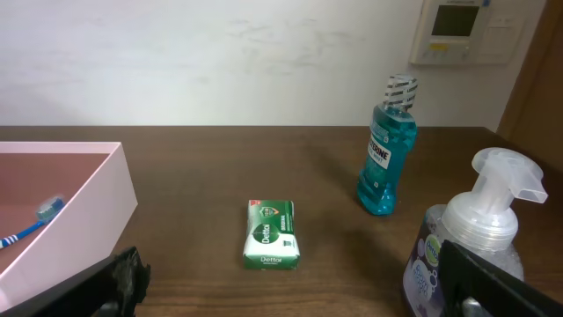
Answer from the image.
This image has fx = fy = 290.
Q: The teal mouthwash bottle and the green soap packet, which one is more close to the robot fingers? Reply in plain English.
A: The green soap packet is the nearer one.
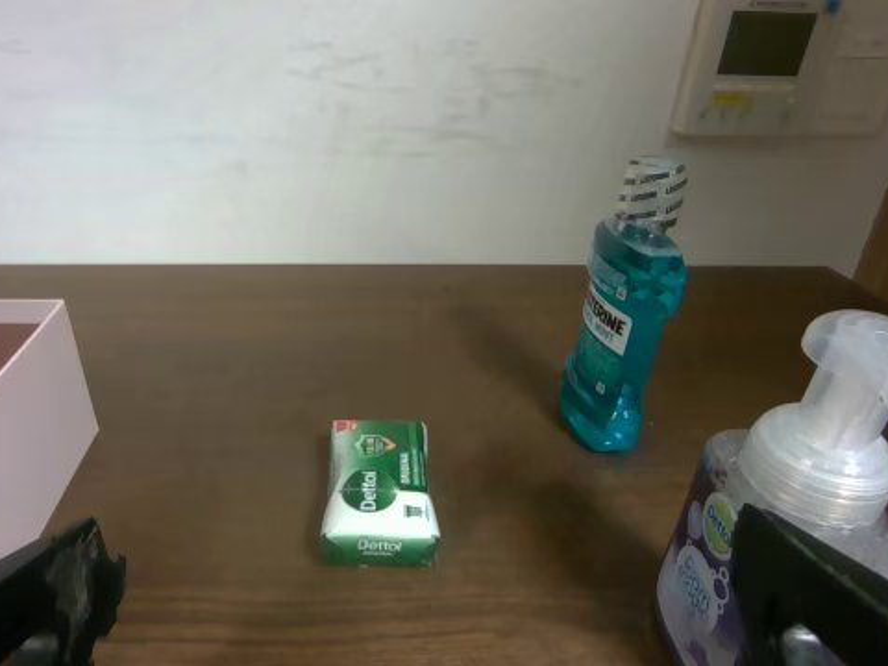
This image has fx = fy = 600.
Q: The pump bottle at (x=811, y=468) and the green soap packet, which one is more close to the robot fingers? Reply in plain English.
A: The pump bottle is the nearer one.
